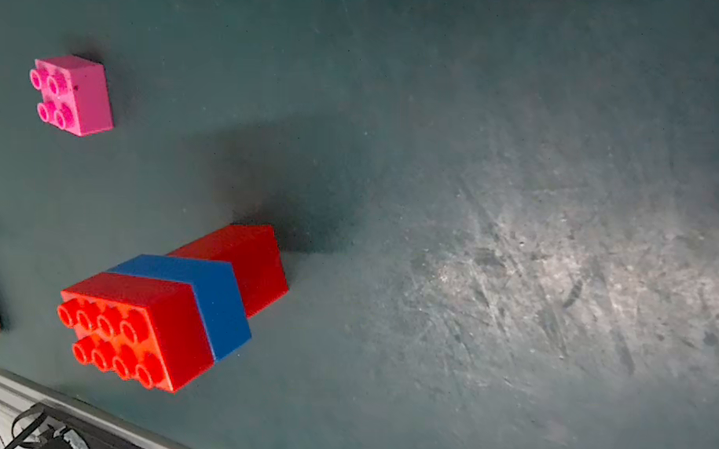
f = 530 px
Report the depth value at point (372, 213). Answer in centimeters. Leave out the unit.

20.8

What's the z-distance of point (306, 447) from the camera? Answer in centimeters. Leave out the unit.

28.0

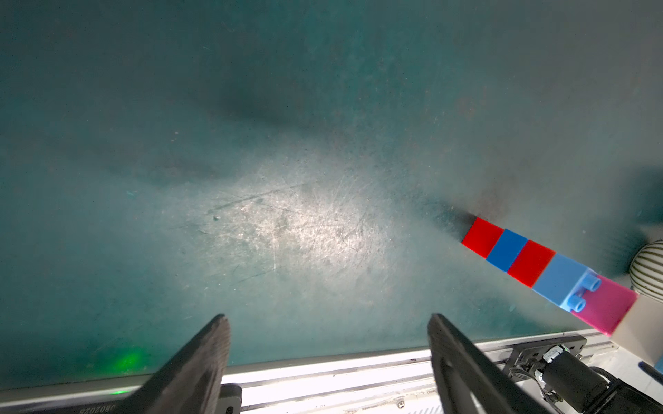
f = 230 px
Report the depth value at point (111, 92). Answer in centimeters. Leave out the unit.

12.2

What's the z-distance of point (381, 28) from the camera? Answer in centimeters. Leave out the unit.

15.4

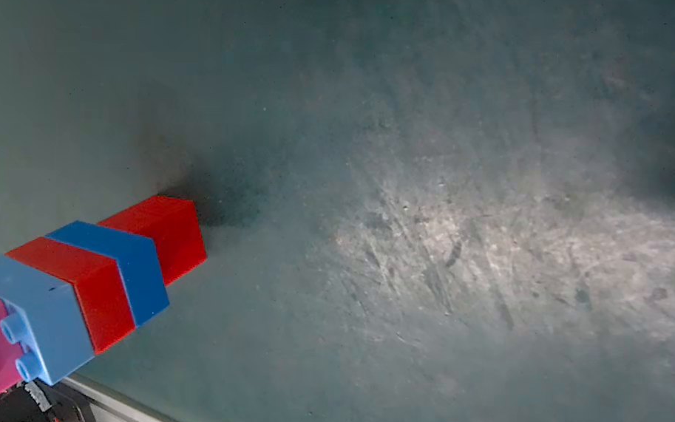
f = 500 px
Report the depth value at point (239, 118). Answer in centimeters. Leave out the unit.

20.8

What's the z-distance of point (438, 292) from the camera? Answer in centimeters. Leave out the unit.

18.7

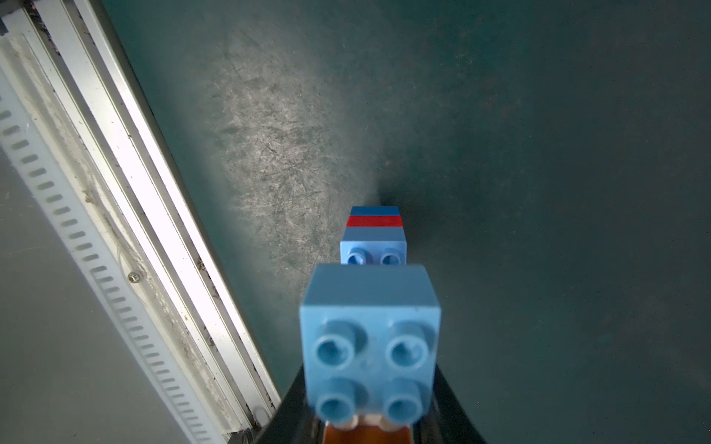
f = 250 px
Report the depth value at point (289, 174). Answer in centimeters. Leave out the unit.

20.8

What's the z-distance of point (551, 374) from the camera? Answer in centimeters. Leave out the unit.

25.1

